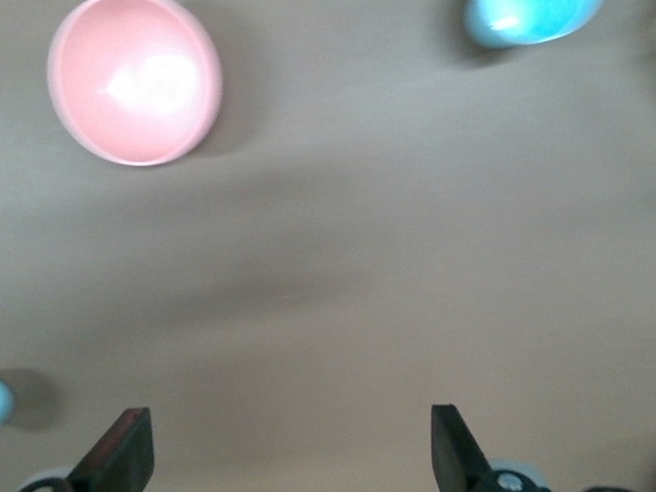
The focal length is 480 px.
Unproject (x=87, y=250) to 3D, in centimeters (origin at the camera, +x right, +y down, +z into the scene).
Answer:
(-23.9, 0.5, 46.8)

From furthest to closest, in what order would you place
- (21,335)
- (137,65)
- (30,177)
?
(21,335) → (30,177) → (137,65)

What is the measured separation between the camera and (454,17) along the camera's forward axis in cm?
40.3

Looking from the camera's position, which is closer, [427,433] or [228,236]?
[228,236]

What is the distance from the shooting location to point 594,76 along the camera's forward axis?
40.9 cm

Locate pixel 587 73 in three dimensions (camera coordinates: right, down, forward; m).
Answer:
(0.226, -0.150, 0.408)

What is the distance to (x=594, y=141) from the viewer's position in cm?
42.1

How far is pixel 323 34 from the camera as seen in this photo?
1.349 feet

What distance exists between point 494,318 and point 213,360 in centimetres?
28.5

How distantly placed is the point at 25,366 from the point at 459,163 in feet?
1.613

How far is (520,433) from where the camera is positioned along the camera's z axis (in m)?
0.491

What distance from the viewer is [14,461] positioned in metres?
0.529

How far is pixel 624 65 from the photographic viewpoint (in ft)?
1.330

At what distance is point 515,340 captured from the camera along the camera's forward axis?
468mm

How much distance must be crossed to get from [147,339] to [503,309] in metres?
0.358

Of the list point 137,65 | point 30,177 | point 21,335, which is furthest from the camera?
point 21,335

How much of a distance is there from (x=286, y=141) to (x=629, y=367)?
402 millimetres

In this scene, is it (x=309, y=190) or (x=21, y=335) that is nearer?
(x=309, y=190)

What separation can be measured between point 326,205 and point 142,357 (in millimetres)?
250

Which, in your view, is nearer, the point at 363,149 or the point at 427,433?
the point at 363,149

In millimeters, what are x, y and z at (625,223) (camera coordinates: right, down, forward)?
(276, -20, 437)

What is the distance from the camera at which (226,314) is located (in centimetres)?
47.6

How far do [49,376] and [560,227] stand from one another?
0.540 meters
